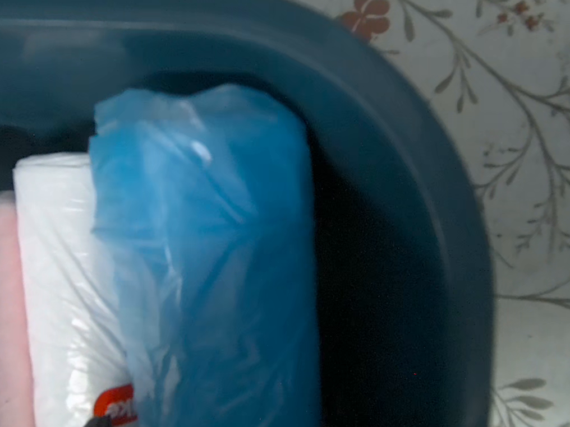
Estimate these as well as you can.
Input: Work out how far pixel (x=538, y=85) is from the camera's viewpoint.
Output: about 14.2 centimetres
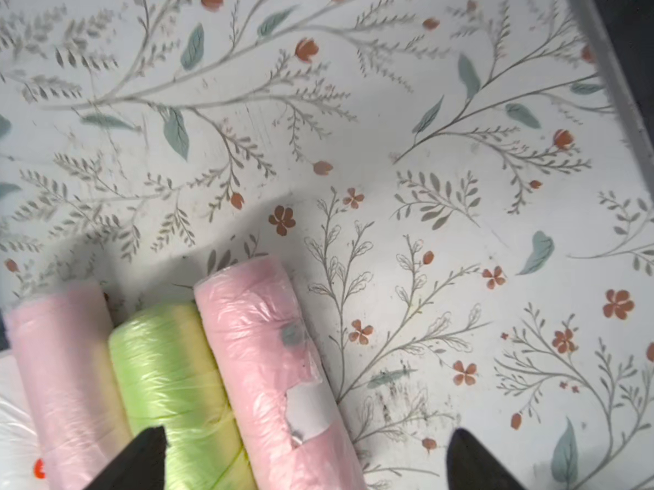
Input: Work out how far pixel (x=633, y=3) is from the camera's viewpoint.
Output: about 23.8 centimetres
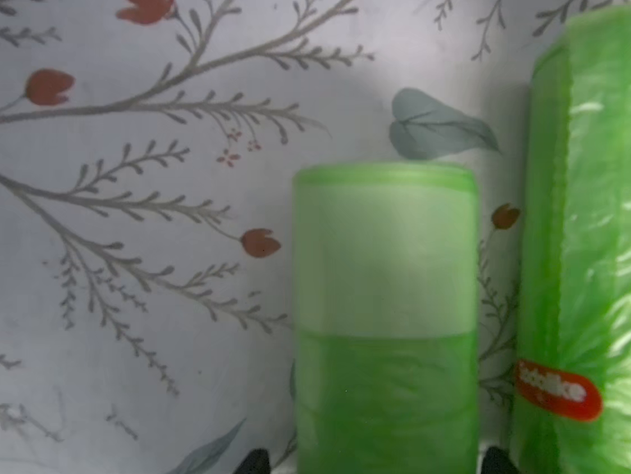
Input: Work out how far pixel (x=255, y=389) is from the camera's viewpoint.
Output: about 10.4 centimetres
